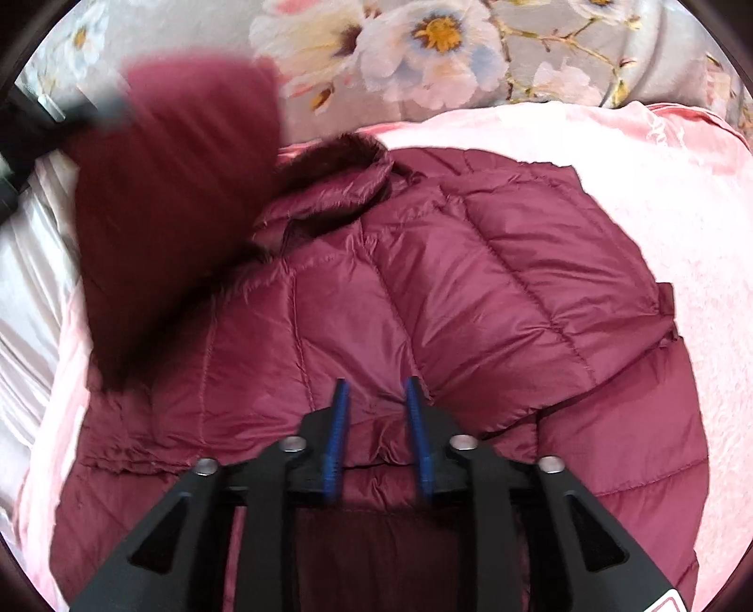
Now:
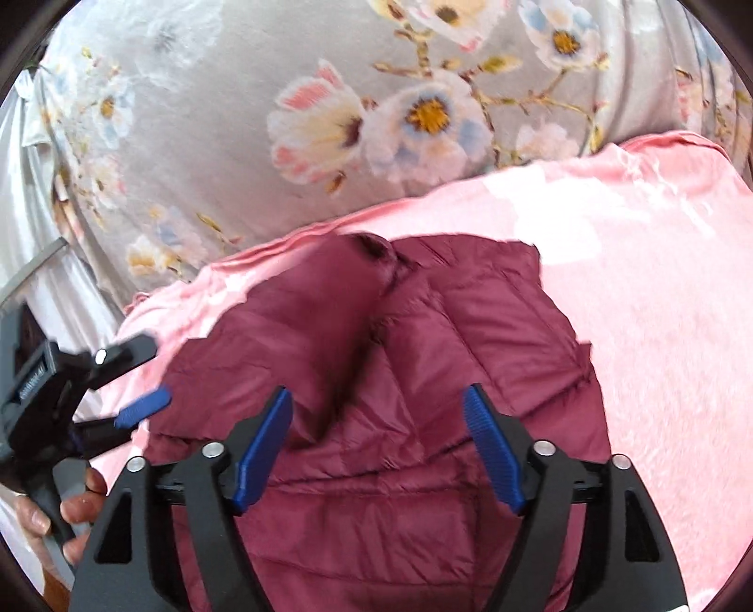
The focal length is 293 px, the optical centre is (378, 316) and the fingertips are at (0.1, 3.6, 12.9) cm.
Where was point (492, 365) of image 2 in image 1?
[552, 300]
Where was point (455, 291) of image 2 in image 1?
[483, 194]
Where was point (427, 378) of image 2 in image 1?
[448, 318]
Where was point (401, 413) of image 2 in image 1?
[407, 372]
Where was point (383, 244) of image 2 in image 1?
[379, 147]
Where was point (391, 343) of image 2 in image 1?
[389, 264]
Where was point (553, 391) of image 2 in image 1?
[642, 346]
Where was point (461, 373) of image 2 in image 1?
[503, 311]
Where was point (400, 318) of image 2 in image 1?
[401, 229]
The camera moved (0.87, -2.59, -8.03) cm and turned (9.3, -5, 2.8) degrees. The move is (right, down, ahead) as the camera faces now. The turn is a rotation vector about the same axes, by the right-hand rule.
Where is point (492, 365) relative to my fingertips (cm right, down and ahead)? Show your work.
Match in image 1: (552, 300)
Lens distortion: too large to triangulate
Depth by eye ≈ 18.9 cm
Right of the camera ≈ 7.8 cm
Down from the camera ≈ 3.3 cm
From the fingertips = (right, down, depth) - fingertips = (7.8, 3.3, 18.9) - (0.1, 3.6, 12.9) = (7.7, -0.3, 6.0) cm
Between the fingers? no
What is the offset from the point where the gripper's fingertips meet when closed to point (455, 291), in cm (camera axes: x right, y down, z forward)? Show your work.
Match in image 1: (483, 194)
Lens distortion: too large to triangulate
Depth by eye ≈ 24.9 cm
Right of the camera ≈ 6.7 cm
Down from the camera ≈ -2.3 cm
From the fingertips = (right, down, depth) - fingertips = (6.7, -2.3, 24.9) - (0.1, 3.6, 12.9) = (6.6, -5.9, 12.0) cm
Between the fingers? no
